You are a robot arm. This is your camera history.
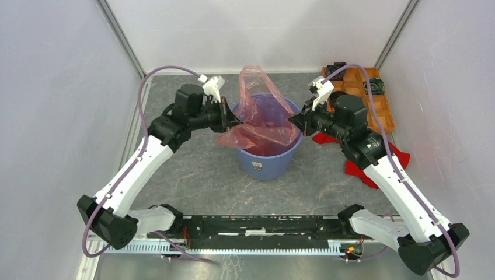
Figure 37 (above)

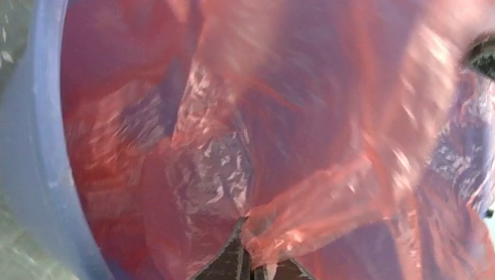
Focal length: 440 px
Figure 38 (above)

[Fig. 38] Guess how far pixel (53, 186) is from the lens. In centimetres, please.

~10.9 cm

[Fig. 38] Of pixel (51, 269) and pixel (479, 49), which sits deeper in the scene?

pixel (51, 269)

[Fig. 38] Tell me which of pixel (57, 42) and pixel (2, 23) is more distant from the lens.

pixel (2, 23)

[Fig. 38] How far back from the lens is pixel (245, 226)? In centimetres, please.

~12.5 cm

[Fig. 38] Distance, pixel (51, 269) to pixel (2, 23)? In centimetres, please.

~20.0 cm

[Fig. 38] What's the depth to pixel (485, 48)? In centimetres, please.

~20.4 cm

